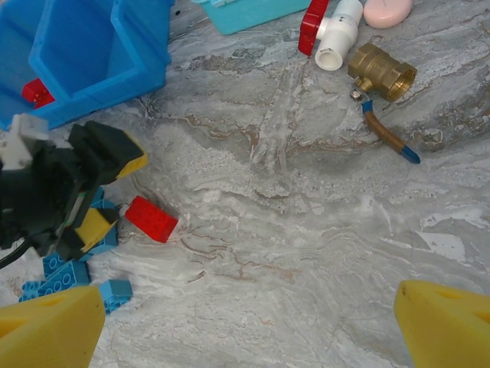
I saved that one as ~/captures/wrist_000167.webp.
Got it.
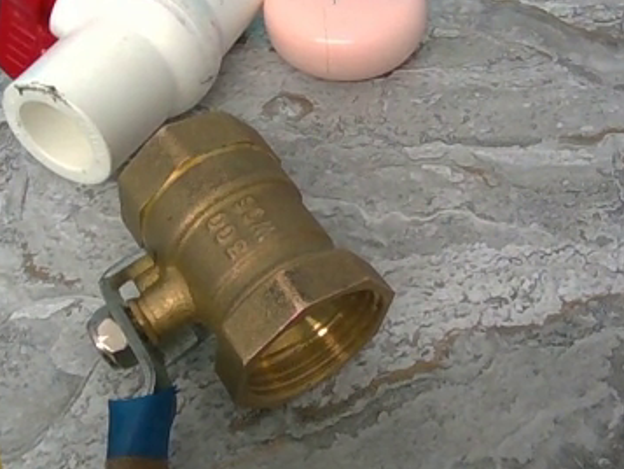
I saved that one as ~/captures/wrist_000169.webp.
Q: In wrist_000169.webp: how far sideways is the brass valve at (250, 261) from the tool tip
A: Left by 0.016 meters.
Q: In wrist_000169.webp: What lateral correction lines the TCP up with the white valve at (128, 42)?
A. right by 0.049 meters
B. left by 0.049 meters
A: B
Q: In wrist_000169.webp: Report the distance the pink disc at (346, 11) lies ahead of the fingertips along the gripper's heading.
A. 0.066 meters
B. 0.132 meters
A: B
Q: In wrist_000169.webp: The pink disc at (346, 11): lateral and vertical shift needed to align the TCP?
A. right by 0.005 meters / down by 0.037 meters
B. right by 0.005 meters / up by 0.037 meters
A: B
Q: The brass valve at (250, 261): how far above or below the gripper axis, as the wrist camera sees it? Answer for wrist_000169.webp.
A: Up by 0.005 meters.
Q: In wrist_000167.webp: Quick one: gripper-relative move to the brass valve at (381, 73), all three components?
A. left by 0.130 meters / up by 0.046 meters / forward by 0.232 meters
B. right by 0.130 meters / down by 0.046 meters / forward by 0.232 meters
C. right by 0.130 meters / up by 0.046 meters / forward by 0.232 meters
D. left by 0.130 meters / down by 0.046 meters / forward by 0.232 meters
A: C
